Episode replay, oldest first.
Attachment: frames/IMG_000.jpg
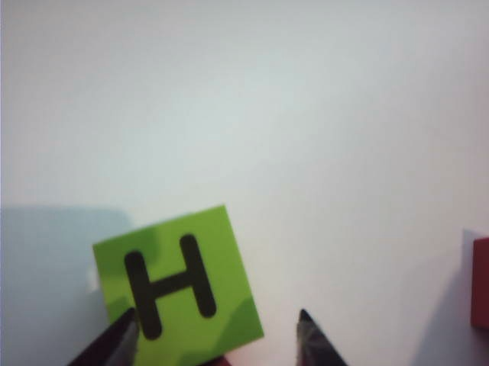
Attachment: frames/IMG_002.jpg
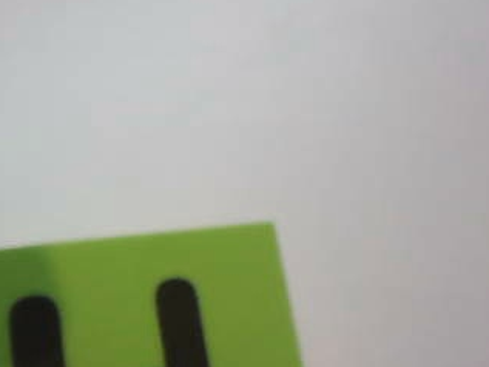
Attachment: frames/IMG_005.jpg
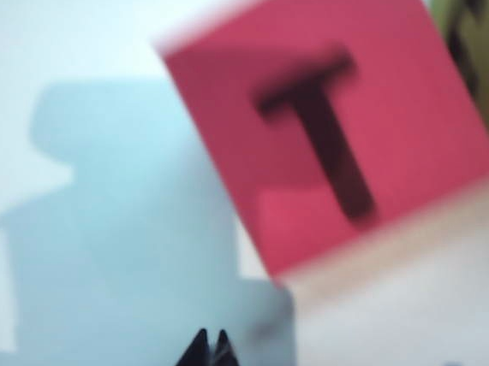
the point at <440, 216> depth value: 4.7 inches
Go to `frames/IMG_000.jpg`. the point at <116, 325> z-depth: 3.4 inches
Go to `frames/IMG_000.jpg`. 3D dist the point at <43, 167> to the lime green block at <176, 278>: 3.9 inches
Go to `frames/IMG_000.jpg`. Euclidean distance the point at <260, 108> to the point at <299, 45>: 2.2 inches
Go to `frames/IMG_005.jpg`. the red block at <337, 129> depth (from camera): 2.8 inches
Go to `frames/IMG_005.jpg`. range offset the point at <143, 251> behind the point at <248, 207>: 2.2 inches
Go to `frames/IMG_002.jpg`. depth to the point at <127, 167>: 6.1 inches
